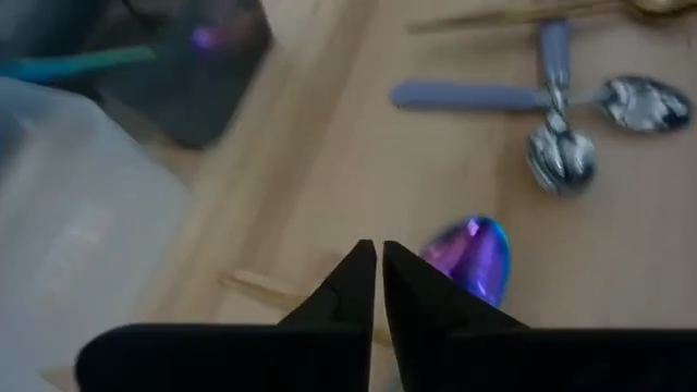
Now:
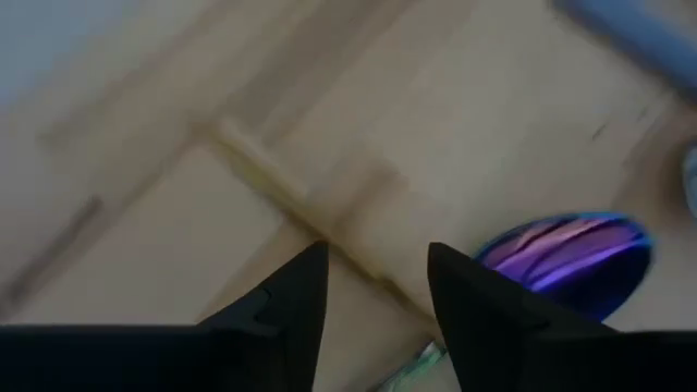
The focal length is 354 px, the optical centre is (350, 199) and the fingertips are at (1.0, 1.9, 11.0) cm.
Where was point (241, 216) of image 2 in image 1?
[260, 321]
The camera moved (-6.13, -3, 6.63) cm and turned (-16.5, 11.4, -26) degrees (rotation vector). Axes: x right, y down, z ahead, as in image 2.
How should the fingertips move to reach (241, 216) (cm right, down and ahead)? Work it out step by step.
Match in image 1: (260, 321)
Lens distortion: small
Corrected for the turn = (260, 321) rotated by (16.5, -11.4, 26) degrees = (162, 154)
Shift in x = 162 - 241 = -79 px
Pixels from centre = 162 - 350 = -188 px
Depth = (focal length · move right - pixels from centre · move ahead) / shift = (354 · (-6.13) - (-188) · 6.63) / (-79) = (-2170.02 - (-1246.44)) / (-79) = -923.58 / (-79) = 11.7 cm
Right of the camera = (x - centre x) · depth / focal length = (241 - 350) · 11.7 / 354 = -3.6 cm
Down from the camera = (y - centre y) · depth / focal length = (216 - 199) · 11.7 / 354 = 0.6 cm
Offset = (right, down, depth) - fingertips = (-3.6, 0.6, 11.7) - (1.0, 1.9, 11.0) = (-4.6, -1.3, 0.7) cm
If I closed now, would that point be between the fingertips? maybe
